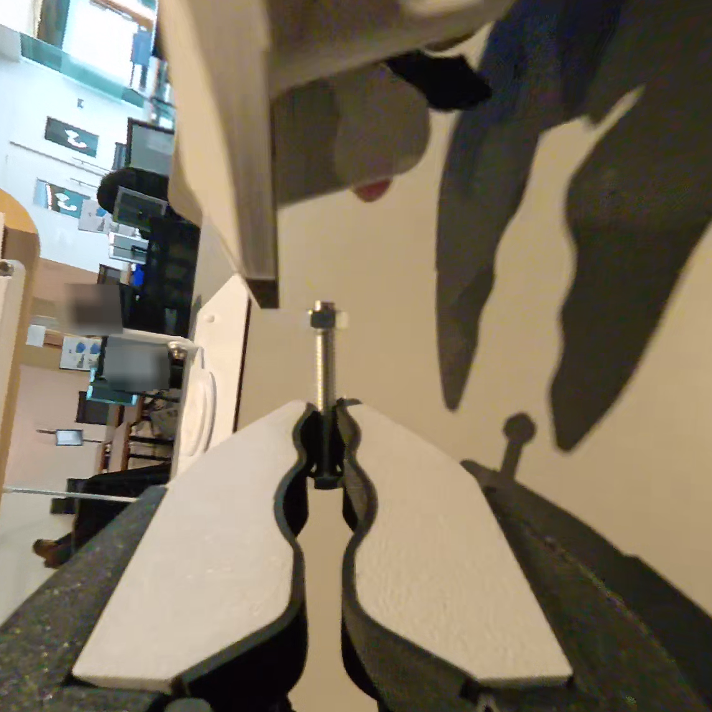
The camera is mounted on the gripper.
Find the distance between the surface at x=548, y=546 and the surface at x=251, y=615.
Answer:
2.0 inches
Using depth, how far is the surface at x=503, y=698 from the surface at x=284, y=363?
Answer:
9.9 inches
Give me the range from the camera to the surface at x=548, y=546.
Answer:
3.2 inches
